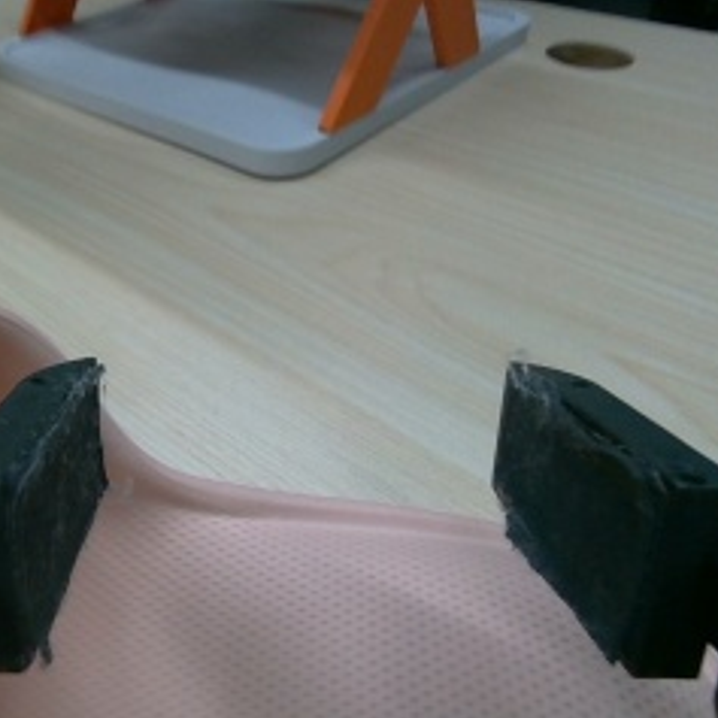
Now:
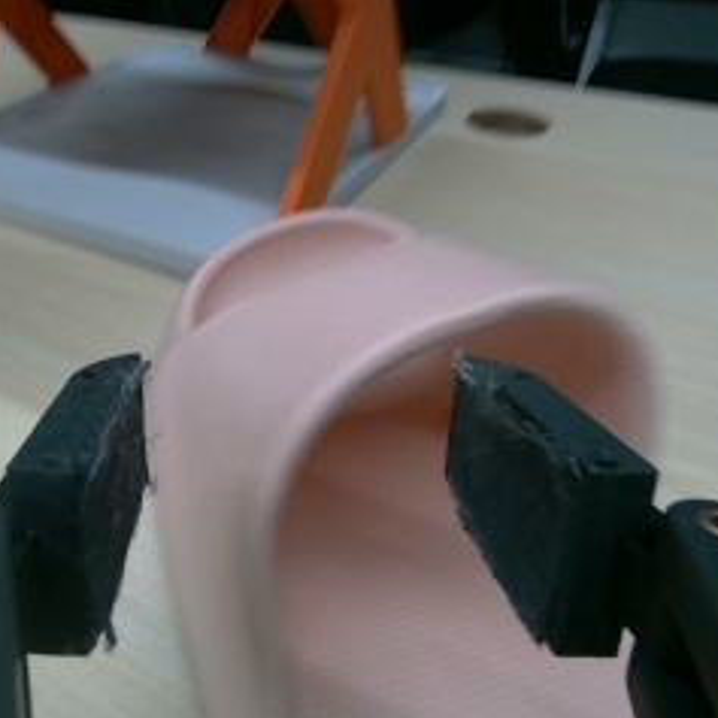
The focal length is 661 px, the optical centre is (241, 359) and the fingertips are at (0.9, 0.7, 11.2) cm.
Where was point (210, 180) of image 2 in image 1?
[271, 86]
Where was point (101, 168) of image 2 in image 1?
[176, 70]
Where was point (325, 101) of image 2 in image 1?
[376, 15]
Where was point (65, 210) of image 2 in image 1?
[134, 102]
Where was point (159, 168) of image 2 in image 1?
[227, 73]
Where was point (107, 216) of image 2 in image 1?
[171, 109]
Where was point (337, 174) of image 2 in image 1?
[391, 87]
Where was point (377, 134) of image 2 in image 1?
[439, 54]
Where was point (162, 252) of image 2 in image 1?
[212, 143]
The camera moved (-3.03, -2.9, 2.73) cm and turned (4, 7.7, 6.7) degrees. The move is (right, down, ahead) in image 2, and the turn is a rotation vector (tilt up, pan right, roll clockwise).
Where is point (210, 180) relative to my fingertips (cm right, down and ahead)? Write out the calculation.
Match in image 1: (271, 86)
Lens distortion: small
With the camera's turn undone = (271, 86) rotated by (-4, -7.7, -6.7) degrees = (154, 141)
Shift in x = 154 - 210 = -56 px
Pixels from centre = 154 - 241 = -87 px
Depth = (focal length * move right - pixels from centre * move ahead) / shift = (661 * (-3.03) - (-87) * 2.73) / (-56) = (-2002.83 - (-237.51)) / (-56) = -1765.32 / (-56) = 31.5 cm
Right of the camera = (x - centre x) * depth / focal length = (210 - 241) * 31.5 / 661 = -1.5 cm
Down from the camera = (y - centre y) * depth / focal length = (180 - 359) * 31.5 / 661 = -8.5 cm
Offset = (right, down, depth) - fingertips = (-1.5, -8.5, 31.5) - (0.9, 0.7, 11.2) = (-2.4, -9.2, 20.3) cm
Would closing now pinch that exact spot? no
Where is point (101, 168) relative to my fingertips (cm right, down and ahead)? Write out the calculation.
Match in image 1: (176, 70)
Lens distortion: small
With the camera's turn undone = (176, 70) rotated by (-4, -7.7, -6.7) degrees = (57, 131)
Shift in x = 57 - 101 = -44 px
Pixels from centre = 57 - 241 = -184 px
Depth = (focal length * move right - pixels from centre * move ahead) / shift = (661 * (-3.03) - (-184) * 2.73) / (-44) = (-2002.83 - (-502.32)) / (-44) = -1500.51 / (-44) = 34.1 cm
Right of the camera = (x - centre x) * depth / focal length = (101 - 241) * 34.1 / 661 = -7.2 cm
Down from the camera = (y - centre y) * depth / focal length = (168 - 359) * 34.1 / 661 = -9.9 cm
Offset = (right, down, depth) - fingertips = (-7.2, -9.9, 34.1) - (0.9, 0.7, 11.2) = (-8.1, -10.6, 22.9) cm
Would closing now pinch that exact spot? no
